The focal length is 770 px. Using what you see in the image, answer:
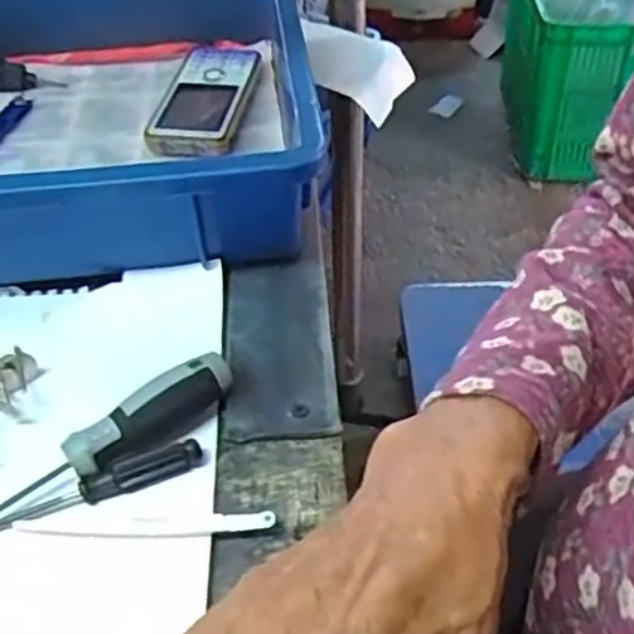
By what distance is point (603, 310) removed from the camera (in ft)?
0.96

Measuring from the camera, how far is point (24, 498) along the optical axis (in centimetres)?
31.7

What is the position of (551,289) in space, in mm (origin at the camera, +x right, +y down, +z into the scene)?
(90, -11, 293)

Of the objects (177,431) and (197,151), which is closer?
(177,431)

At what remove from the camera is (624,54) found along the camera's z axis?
1.56 m

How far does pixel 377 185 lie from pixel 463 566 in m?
1.64

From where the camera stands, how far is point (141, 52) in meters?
0.62

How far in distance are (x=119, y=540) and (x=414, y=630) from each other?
149mm

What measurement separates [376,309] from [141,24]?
3.000 ft

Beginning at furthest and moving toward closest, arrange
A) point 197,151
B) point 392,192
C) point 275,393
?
point 392,192 > point 197,151 > point 275,393

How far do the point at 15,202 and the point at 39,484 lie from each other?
0.452 feet

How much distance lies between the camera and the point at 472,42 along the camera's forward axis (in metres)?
2.48

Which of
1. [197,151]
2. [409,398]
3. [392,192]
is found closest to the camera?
[197,151]

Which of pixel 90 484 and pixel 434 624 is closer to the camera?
pixel 434 624

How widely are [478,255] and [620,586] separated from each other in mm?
1439

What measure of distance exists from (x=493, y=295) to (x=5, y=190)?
106.6 cm

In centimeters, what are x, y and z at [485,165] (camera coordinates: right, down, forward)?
(42.2, -37.8, 188.8)

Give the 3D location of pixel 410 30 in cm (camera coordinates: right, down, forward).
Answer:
(31.0, -95.3, 250.6)

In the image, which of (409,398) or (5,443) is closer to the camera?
(5,443)

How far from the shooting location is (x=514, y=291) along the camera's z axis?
1.015 ft

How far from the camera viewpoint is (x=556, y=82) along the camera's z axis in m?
1.57

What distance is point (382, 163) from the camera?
1.85 m

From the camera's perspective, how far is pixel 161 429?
0.34 metres
